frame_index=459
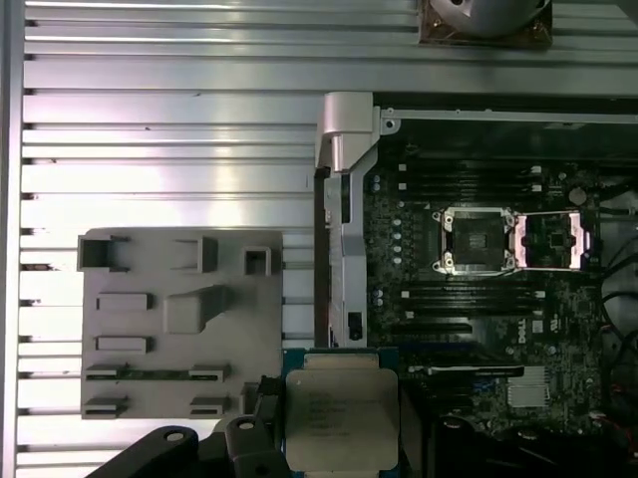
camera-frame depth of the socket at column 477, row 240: 43.5 cm
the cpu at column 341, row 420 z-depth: 14.3 cm
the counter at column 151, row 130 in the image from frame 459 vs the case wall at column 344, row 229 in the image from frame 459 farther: the counter
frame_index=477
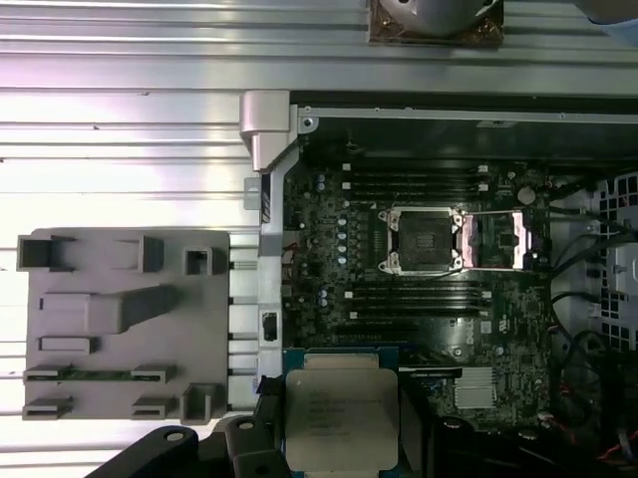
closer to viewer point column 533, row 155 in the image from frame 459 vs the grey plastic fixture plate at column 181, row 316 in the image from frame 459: the grey plastic fixture plate at column 181, row 316 in the image from frame 459
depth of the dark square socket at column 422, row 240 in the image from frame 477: 43.2 cm
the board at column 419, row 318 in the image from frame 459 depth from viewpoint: 43.0 cm
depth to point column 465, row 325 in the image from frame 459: 43.3 cm
